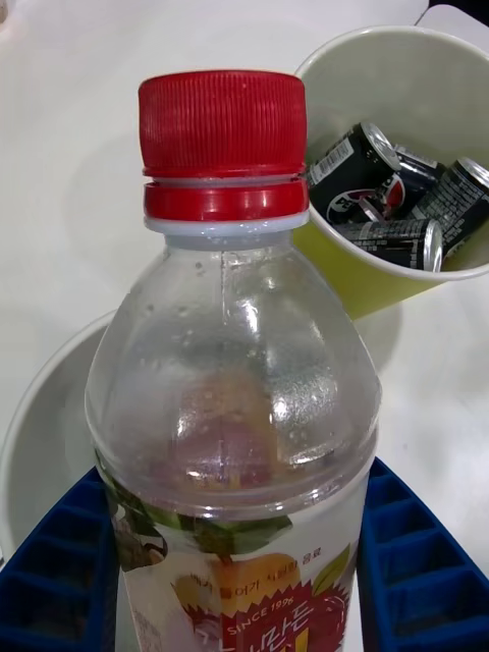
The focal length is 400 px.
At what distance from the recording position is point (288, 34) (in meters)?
0.591

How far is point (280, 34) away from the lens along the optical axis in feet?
1.934

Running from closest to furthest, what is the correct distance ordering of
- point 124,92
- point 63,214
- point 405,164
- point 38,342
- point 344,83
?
point 344,83, point 405,164, point 38,342, point 63,214, point 124,92

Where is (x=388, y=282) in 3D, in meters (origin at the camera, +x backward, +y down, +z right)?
(-0.291, -0.033, 0.106)

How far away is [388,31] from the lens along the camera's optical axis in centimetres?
31.7

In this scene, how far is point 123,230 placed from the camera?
48.0 centimetres

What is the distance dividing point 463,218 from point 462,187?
2.4cm

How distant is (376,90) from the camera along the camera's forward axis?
35.5 centimetres

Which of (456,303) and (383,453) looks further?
(456,303)

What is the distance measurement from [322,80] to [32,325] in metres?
0.378

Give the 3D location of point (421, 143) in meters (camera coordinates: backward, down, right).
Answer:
(-0.382, -0.178, 0.171)

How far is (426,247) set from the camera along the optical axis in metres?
0.296

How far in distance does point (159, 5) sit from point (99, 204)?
336 mm

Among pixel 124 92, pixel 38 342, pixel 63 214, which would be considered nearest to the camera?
pixel 38 342

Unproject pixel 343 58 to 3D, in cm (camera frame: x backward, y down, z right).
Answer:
(-31.9, -21.7, 8.1)

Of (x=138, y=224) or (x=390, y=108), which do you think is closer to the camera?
(x=390, y=108)

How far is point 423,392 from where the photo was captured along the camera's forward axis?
1.564 ft

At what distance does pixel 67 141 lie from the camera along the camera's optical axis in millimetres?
504

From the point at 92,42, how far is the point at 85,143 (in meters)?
0.165

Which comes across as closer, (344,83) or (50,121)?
(344,83)

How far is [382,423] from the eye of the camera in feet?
1.524

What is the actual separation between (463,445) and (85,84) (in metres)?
0.661

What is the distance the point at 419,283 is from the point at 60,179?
1.419 feet
